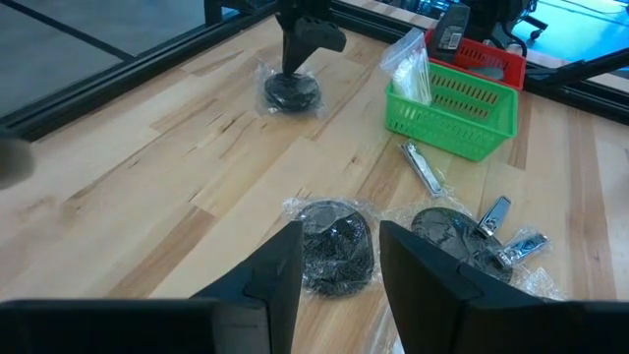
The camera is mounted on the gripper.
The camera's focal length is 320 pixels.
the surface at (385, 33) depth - 59 centimeters
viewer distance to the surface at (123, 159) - 33 centimeters
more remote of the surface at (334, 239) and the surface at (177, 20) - the surface at (177, 20)
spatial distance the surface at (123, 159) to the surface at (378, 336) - 30 centimeters
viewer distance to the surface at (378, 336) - 24 centimeters
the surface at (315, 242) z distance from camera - 28 centimeters
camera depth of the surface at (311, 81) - 44 centimeters
